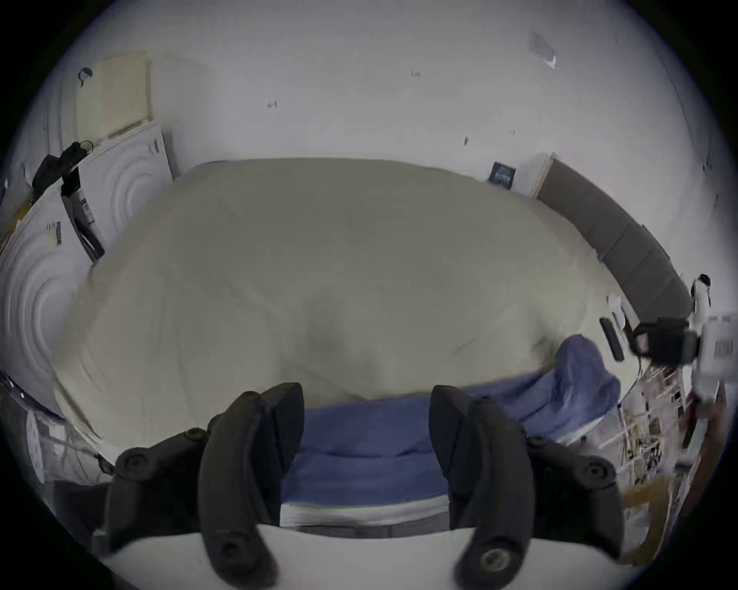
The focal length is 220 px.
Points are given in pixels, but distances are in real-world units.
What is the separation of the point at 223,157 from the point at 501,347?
1.380 metres

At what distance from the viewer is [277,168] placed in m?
0.720

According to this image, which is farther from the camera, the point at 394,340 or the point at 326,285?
the point at 326,285

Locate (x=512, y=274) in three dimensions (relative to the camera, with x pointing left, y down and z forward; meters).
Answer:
(-0.341, -0.050, 0.446)

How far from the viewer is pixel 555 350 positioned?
1.063 ft

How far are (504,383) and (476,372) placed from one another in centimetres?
4.8

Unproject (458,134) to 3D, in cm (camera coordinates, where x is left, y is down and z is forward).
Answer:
(-46.0, -83.5, 86.2)

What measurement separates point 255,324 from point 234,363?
64 mm

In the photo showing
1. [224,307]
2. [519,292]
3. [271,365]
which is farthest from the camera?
[519,292]

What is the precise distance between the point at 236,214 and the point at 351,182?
37.3cm

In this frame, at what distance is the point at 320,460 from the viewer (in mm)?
187

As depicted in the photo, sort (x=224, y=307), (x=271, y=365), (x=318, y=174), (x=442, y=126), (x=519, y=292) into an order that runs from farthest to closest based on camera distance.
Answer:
(x=442, y=126)
(x=318, y=174)
(x=519, y=292)
(x=224, y=307)
(x=271, y=365)

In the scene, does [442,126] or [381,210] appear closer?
[381,210]

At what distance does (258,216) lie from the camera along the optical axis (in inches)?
18.16

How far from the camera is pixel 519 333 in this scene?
1.107ft

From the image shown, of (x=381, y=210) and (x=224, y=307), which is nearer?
(x=224, y=307)

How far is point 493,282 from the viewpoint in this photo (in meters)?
0.415

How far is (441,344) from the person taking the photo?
305 mm

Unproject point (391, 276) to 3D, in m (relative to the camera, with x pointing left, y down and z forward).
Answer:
(-0.039, -0.034, 0.380)

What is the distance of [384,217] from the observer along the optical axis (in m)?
0.510

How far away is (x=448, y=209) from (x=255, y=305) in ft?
1.913

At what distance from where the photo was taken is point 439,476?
0.609ft

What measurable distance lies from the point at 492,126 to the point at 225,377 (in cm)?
143.9
